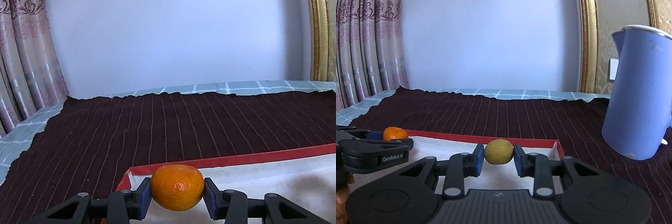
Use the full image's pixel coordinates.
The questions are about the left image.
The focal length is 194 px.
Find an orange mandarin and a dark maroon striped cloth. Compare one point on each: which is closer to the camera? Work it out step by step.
Orange mandarin: pixel (177, 186), depth: about 12.4 cm
Dark maroon striped cloth: pixel (179, 123), depth: about 35.4 cm
Depths: 12.4 < 35.4
Answer: orange mandarin
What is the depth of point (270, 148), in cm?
25.7
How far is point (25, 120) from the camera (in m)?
0.580
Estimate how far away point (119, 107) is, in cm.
47.0
